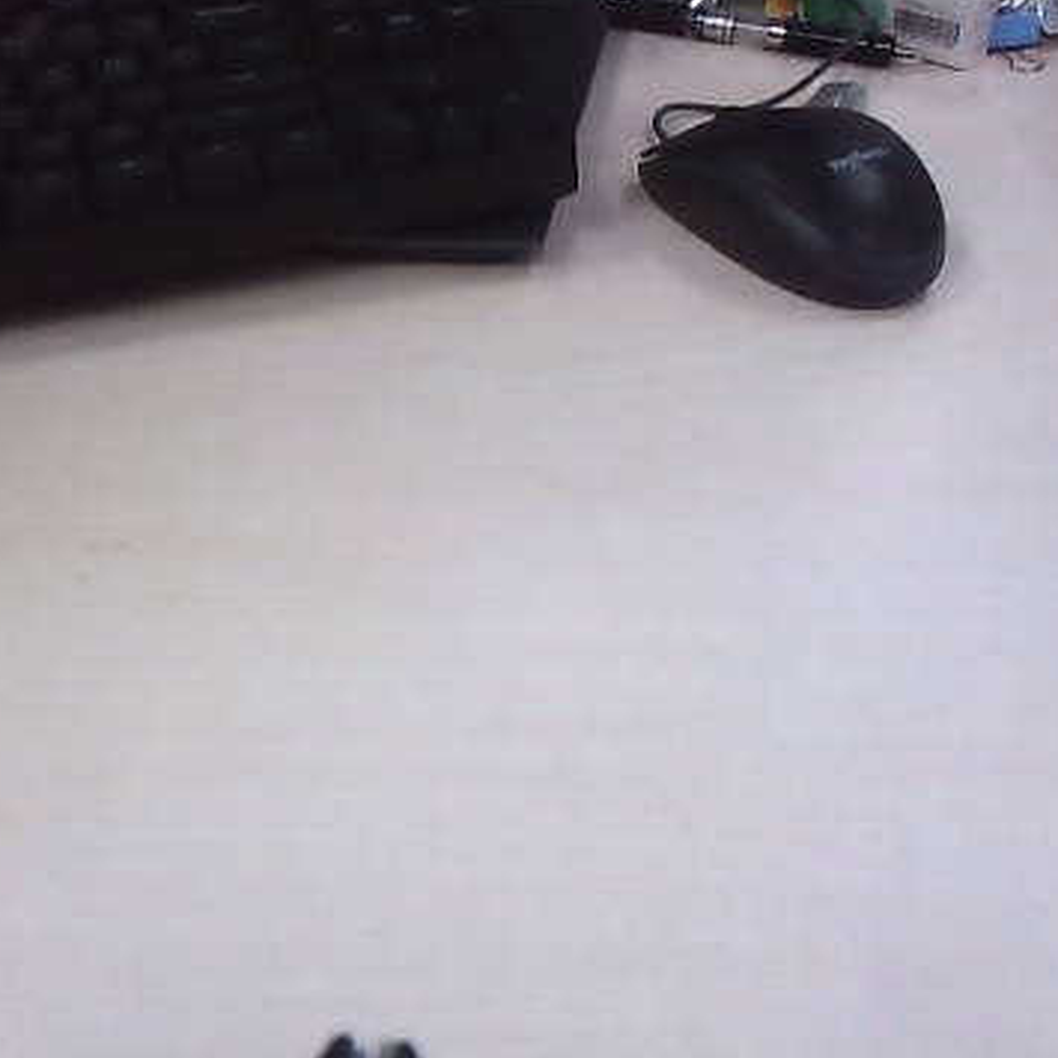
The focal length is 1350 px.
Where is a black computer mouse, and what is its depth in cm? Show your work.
Pixel: (812, 198)
Opposite edges: (704, 126), (936, 271)
Apparent size = √((936 − 704)² + (271 − 126)²) = 274 px
Physical size ≈ 8.5 cm
Depth = focal length × physical size / apparent size = 1350 × 8.5 / 274 = 41.9 cm
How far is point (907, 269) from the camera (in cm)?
38.6
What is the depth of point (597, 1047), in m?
0.219
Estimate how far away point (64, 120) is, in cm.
39.9
